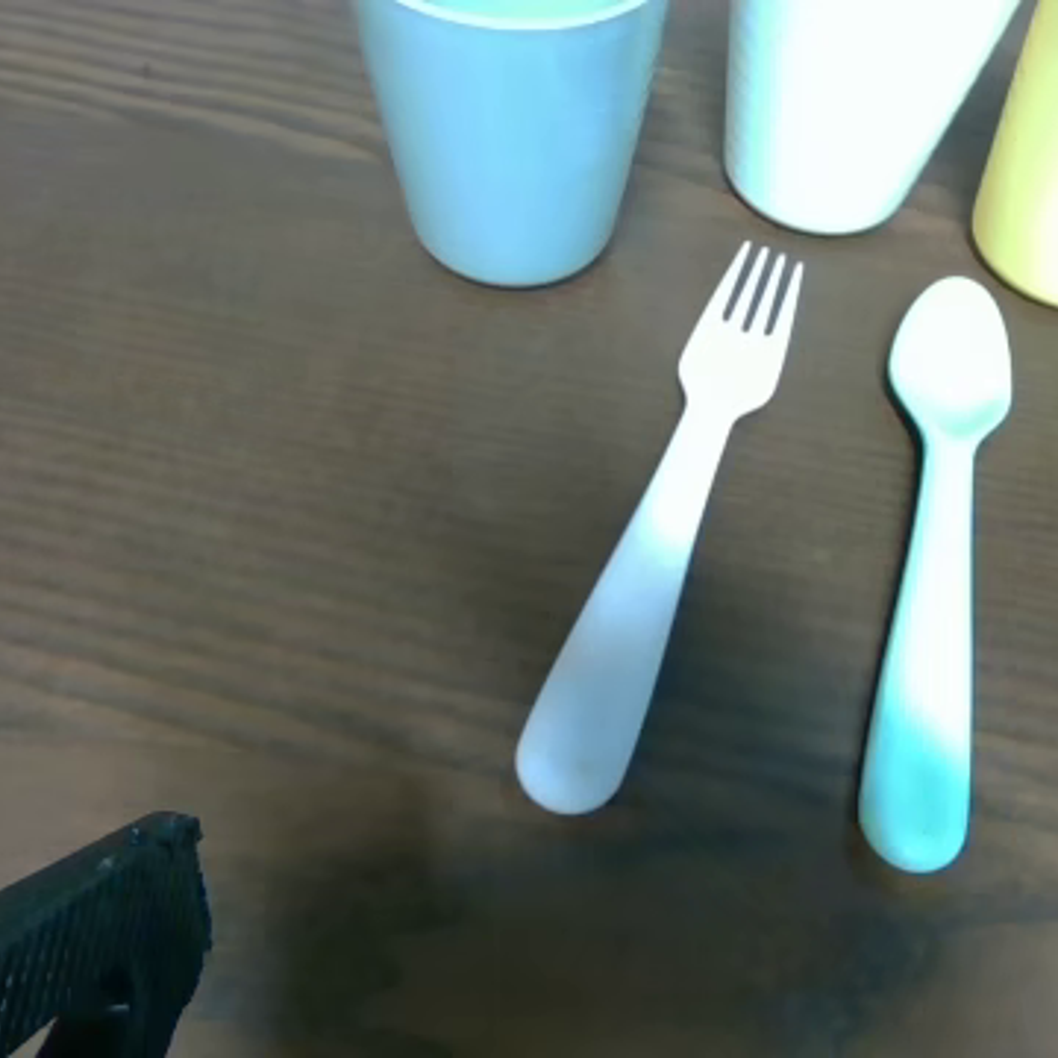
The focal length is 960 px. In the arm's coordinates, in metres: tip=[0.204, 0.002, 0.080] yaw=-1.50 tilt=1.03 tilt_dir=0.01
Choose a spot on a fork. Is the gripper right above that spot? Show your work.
Fork: pixel (577, 739)
Going straight down, the gripper lands at: (583, 993)
Gap right in the picture ≈ -0.004 m
Gap up in the picture ≈ 0.046 m
Picture right, in the arm's axes = (cos(yaw), sin(yaw)) = (cos(-1.50), sin(-1.50)) = (0.071, -0.997)
Picture up, in the arm's axes = (-sin(yaw), cos(yaw)) = (0.997, 0.071)
Move = gap right * picture right + gap up * picture up = -0.004 * (0.071, -0.997) + 0.046 * (0.997, 0.071) = (0.046, 0.007) m
Target = tip + move = (0.204, 0.002) + (0.046, 0.007) = (0.250, 0.009) m
Length of the move = sqrt(0.046^2 + 0.007^2) = 0.047 m
Lined up (within 0.02 m)? 0.047 >= 0.02, so no
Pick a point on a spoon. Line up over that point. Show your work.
Spoon: pixel (950, 362)
Going straight down, the gripper lands at: (583, 993)
Gap right in the picture ≈ 0.090 m
Gap up in the picture ≈ 0.153 m
Picture right, in the arm's axes = (cos(yaw), sin(yaw)) = (cos(-1.50), sin(-1.50)) = (0.071, -0.997)
Picture up, in the arm's axes = (-sin(yaw), cos(yaw)) = (0.997, 0.071)
Move = gap right * picture right + gap up * picture up = 0.090 * (0.071, -0.997) + 0.153 * (0.997, 0.071) = (0.159, -0.079) m
Target = tip + move = (0.204, 0.002) + (0.159, -0.079) = (0.363, -0.077) m
Length of the move = sqrt(0.159^2 + (-0.079)^2) = 0.178 m
Already lined up (within 0.02 m)? 0.178 >= 0.02, so no
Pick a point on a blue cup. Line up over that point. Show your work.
Blue cup: pixel (506, 89)
Going straight down, the gripper lands at: (583, 993)
Gap right in the picture ≈ -0.028 m
Gap up in the picture ≈ 0.162 m
Picture right, in the arm's axes = (cos(yaw), sin(yaw)) = (cos(-1.50), sin(-1.50)) = (0.071, -0.997)
Picture up, in the arm's axes = (-sin(yaw), cos(yaw)) = (0.997, 0.071)
Move = gap right * picture right + gap up * picture up = -0.028 * (0.071, -0.997) + 0.162 * (0.997, 0.071) = (0.160, 0.039) m
Target = tip + move = (0.204, 0.002) + (0.160, 0.039) = (0.364, 0.041) m
Length of the move = sqrt(0.160^2 + 0.039^2) = 0.165 m
Already lined up (within 0.02 m)? 0.165 >= 0.02, so no
